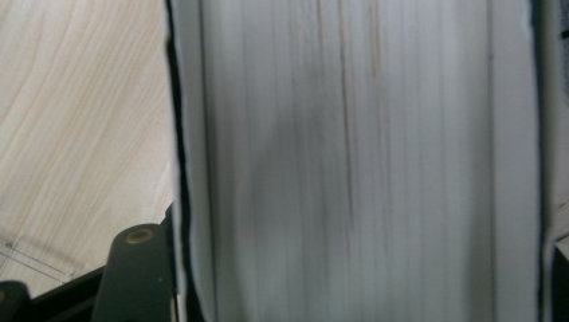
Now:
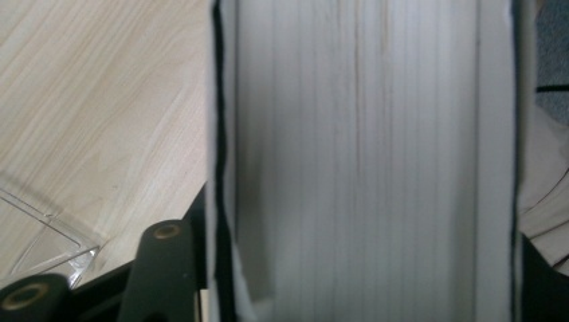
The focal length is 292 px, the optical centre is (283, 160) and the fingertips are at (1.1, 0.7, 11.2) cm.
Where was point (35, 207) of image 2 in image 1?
[57, 267]
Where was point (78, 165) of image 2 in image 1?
[93, 221]
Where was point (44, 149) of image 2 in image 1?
[60, 209]
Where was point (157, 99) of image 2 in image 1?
[159, 147]
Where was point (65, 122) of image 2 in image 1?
[75, 181]
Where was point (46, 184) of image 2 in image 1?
[65, 242]
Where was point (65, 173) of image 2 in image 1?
[81, 230]
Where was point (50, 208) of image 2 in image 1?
[72, 266]
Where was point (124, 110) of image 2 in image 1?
[129, 162]
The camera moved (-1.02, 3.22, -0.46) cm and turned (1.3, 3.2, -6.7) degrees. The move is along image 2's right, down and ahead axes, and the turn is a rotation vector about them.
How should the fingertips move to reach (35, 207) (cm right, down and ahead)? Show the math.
Same point in image 1: (57, 267)
Lens distortion: small
Without the rotation = (57, 267) rotated by (-1.3, -3.2, 6.7) degrees = (16, 250)
Disparity in y = 250 - 207 = 43 px
Pixels from centre = 250 - 160 = 90 px
Depth = (focal length * move down - pixels from centre * move ahead) / disparity = (292 * 3.22 - 90 * (-0.46)) / 43 = (940.24 - (-41.4)) / 43 = 981.64 / 43 = 22.8 cm
Right of the camera ~ -19.6 cm
Down from the camera ~ 3.7 cm
From the fingertips = (right, down, depth) - fingertips = (-19.6, 3.7, 22.8) - (1.1, 0.7, 11.2) = (-20.7, 3.0, 11.6) cm
Between the fingers? no
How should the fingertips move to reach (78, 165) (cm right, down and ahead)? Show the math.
Same point in image 1: (93, 221)
Lens distortion: small
Without the rotation = (93, 221) rotated by (-1.3, -3.2, 6.7) degrees = (61, 206)
Disparity in y = 206 - 165 = 41 px
Pixels from centre = 206 - 160 = 46 px
Depth = (focal length * move down - pixels from centre * move ahead) / disparity = (292 * 3.22 - 46 * (-0.46)) / 41 = (940.24 - (-21.16)) / 41 = 961.4 / 41 = 23.4 cm
Right of the camera ~ -16.6 cm
Down from the camera ~ 0.4 cm
From the fingertips = (right, down, depth) - fingertips = (-16.6, 0.4, 23.4) - (1.1, 0.7, 11.2) = (-17.7, -0.3, 12.2) cm
Between the fingers? no
